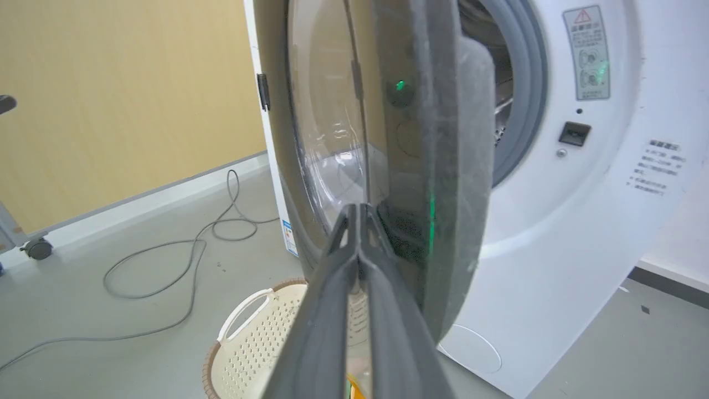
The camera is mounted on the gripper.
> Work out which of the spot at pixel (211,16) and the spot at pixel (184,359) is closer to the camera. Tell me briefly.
The spot at pixel (184,359), by the look of it.
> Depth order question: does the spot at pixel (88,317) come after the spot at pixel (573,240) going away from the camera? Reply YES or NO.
YES
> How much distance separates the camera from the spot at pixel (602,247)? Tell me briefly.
Around 27.9 centimetres.
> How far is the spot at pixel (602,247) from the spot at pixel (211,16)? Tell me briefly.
Around 117.8 centimetres, point to point.
